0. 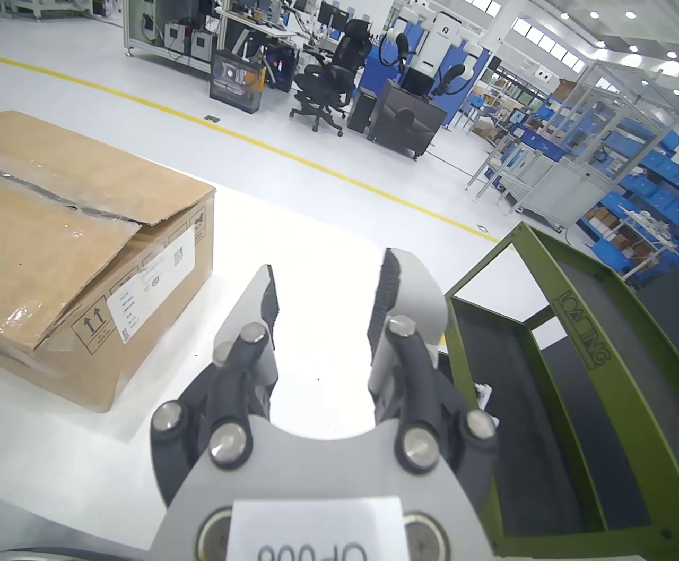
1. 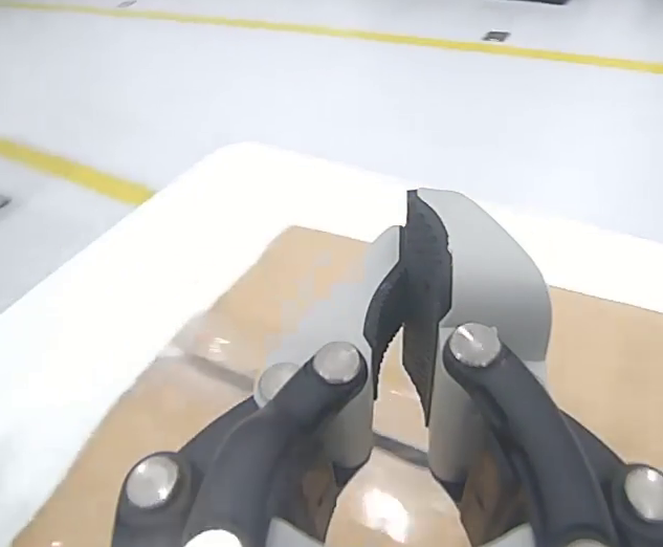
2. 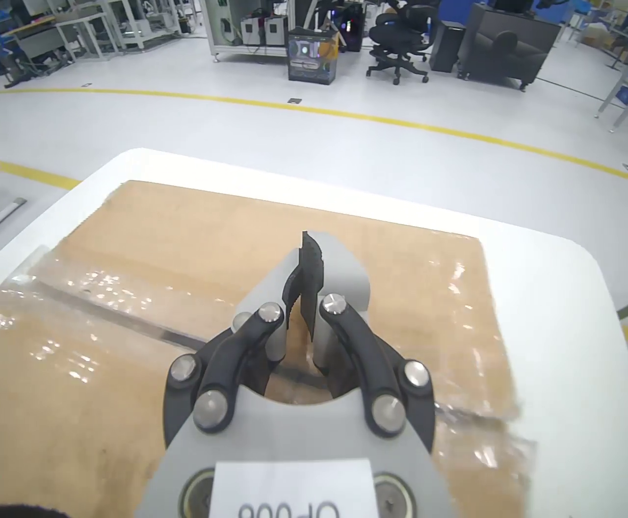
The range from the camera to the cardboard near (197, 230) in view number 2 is 0.2 metres.
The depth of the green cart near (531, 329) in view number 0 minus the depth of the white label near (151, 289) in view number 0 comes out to 0.6 metres.
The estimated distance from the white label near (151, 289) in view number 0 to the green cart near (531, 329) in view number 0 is 1.1 metres.
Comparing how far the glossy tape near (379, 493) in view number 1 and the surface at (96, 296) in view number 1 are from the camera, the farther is the surface at (96, 296) in view number 1.
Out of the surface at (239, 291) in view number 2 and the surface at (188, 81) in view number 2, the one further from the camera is the surface at (188, 81) in view number 2.
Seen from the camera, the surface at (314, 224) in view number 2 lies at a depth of 0.2 metres.
